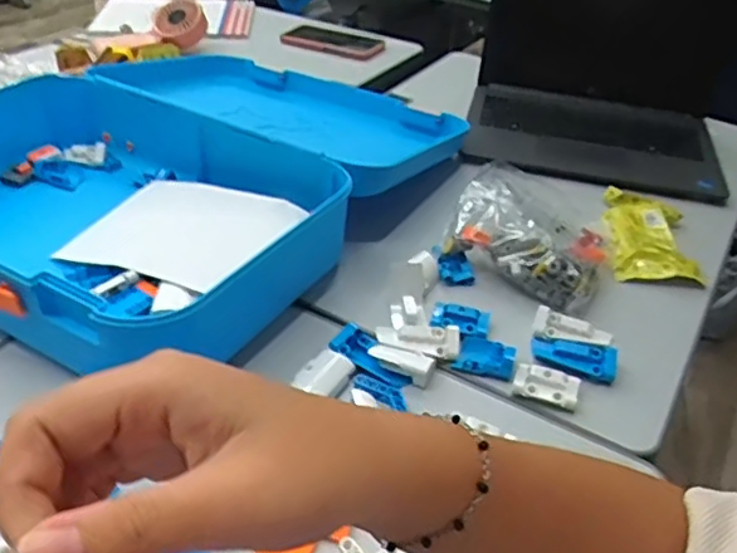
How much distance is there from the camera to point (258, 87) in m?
0.930

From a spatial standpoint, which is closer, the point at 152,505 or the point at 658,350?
the point at 152,505

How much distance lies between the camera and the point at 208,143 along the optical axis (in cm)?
72.5

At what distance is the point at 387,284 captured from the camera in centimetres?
64.7

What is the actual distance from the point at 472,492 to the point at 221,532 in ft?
0.326

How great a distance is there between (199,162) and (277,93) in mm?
223

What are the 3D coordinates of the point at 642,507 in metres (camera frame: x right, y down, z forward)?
(0.124, 0.105, 0.323)

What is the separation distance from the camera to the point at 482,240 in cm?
66.1

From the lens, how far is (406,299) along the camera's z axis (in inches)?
24.76

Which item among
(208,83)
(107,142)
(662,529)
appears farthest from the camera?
(208,83)

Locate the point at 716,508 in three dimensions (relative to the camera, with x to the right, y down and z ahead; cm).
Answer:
(15.6, 10.4, 31.8)

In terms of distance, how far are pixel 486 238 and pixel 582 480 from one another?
1.164ft

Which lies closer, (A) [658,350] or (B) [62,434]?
(B) [62,434]

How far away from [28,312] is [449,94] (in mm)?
756

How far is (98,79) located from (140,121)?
0.196 feet

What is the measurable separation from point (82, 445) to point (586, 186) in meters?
0.721

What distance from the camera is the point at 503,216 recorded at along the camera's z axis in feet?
2.215

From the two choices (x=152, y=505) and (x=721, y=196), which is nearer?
(x=152, y=505)

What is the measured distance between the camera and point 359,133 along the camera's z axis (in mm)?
875

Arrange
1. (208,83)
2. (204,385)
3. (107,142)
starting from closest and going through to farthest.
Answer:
1. (204,385)
2. (107,142)
3. (208,83)

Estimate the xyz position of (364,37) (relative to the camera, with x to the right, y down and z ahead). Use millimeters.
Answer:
(-7, -387, 1147)

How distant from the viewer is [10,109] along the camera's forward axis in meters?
0.731

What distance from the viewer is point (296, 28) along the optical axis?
112.5 cm
